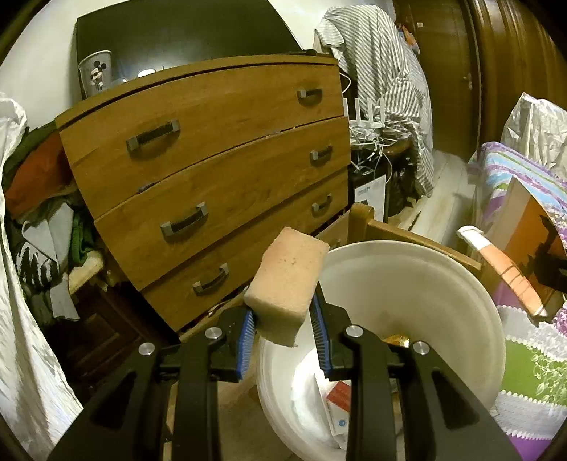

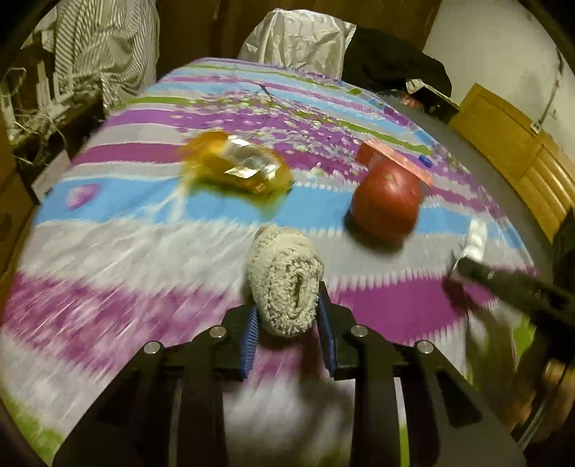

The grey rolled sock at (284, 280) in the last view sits 10 cm from the camera.
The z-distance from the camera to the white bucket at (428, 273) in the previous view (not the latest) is 23 cm.
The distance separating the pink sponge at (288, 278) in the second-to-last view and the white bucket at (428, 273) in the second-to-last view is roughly 22 cm.
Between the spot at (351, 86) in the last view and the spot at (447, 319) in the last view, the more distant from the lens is the spot at (351, 86) in the last view.
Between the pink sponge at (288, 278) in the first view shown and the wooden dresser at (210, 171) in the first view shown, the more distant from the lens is the wooden dresser.
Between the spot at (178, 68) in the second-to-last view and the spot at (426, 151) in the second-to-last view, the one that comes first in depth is the spot at (178, 68) in the second-to-last view.
